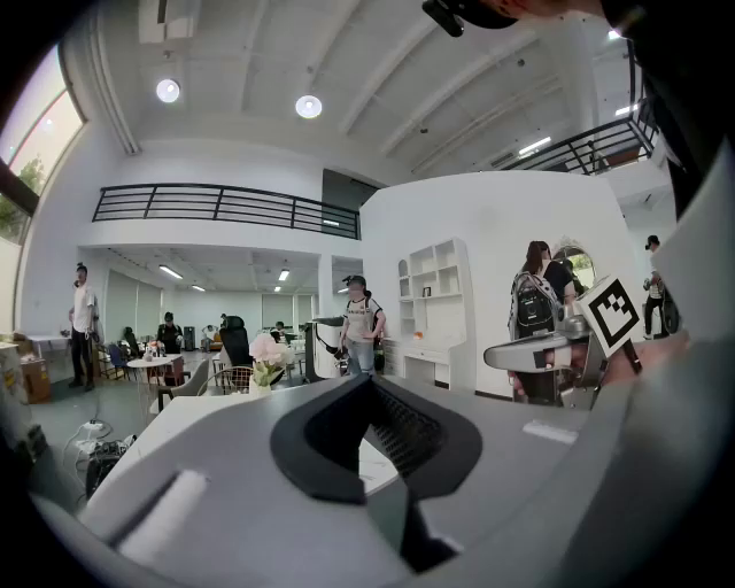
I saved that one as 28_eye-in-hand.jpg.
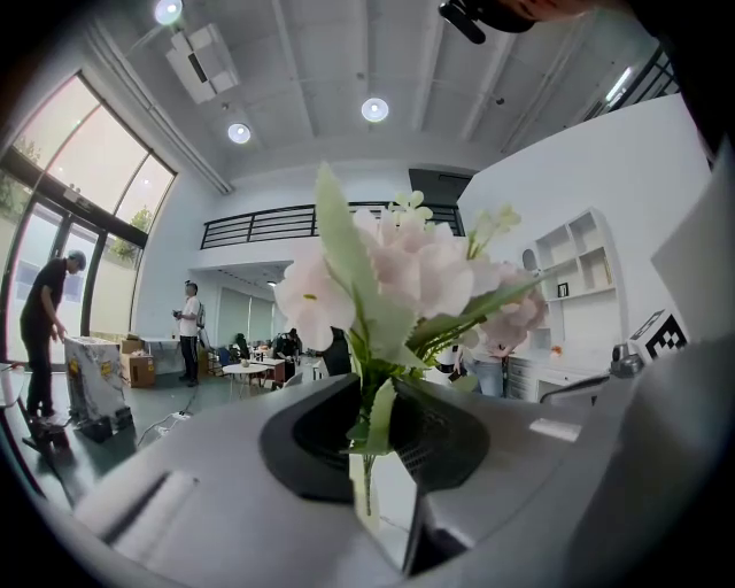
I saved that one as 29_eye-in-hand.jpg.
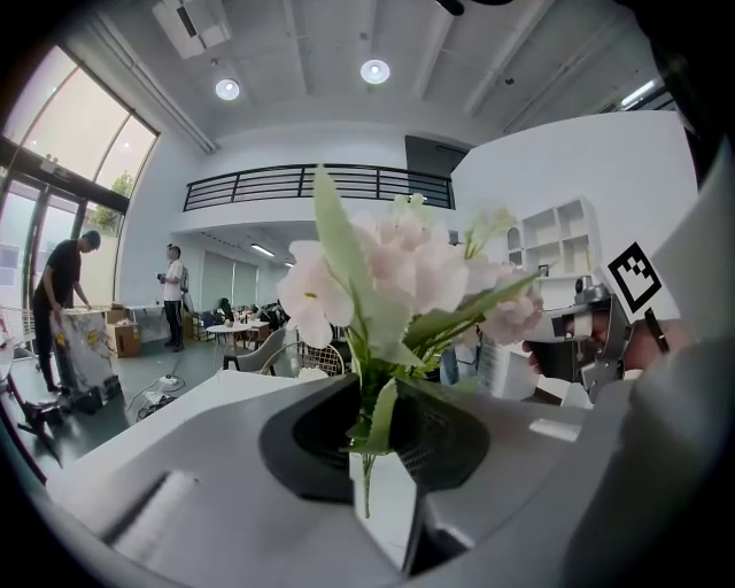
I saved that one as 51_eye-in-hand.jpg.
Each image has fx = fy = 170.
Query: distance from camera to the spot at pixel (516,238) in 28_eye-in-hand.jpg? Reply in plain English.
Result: 150 centimetres from the camera.
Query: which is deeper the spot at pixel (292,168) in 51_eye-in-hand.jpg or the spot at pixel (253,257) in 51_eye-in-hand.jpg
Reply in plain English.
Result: The spot at pixel (253,257) in 51_eye-in-hand.jpg sits farther back.
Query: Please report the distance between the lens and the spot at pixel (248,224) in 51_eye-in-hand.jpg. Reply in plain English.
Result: Estimated at 299 centimetres.
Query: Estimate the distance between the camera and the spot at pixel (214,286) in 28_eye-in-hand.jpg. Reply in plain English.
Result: Approximately 519 centimetres.
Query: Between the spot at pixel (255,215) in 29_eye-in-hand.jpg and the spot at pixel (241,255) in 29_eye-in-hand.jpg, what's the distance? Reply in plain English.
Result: Looks like 111 centimetres.
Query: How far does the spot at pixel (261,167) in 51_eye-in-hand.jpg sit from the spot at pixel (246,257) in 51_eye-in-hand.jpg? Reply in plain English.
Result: Looks like 374 centimetres.
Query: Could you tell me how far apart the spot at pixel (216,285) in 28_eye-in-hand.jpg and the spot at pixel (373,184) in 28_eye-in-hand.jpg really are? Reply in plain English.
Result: About 653 centimetres, straight-line.
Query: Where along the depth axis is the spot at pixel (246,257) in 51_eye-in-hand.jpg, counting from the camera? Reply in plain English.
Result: Estimated at 574 centimetres.
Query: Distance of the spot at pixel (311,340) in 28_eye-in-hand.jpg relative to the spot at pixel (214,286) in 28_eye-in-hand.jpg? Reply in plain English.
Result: It's about 556 centimetres.
